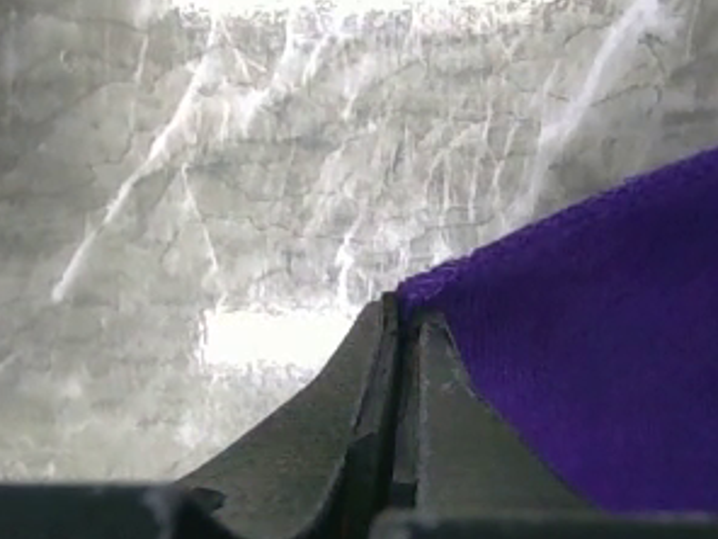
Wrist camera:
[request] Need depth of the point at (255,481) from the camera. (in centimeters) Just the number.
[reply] 8.3
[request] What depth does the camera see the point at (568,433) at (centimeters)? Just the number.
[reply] 19.7
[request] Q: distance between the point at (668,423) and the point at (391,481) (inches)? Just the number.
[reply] 5.3
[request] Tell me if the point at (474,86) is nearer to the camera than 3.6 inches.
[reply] No.
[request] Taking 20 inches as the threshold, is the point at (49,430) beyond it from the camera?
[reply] No.
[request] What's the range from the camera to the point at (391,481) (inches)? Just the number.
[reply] 3.3
